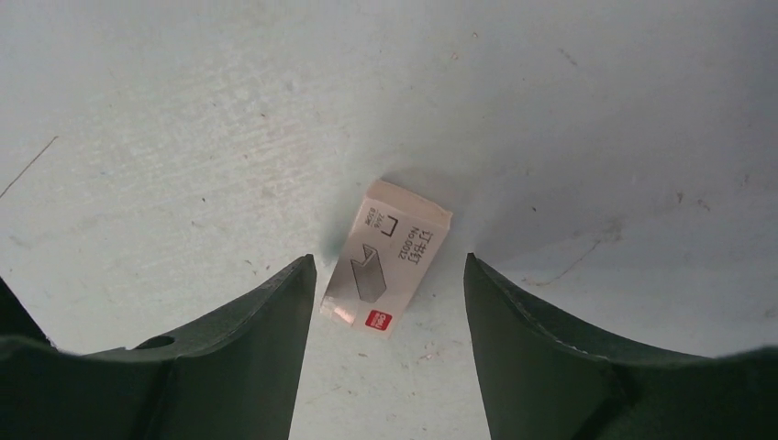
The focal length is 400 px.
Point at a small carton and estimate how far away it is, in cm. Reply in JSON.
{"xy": [401, 226], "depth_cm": 13.1}
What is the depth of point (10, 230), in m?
0.174
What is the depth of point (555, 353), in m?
0.067
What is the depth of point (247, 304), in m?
0.095
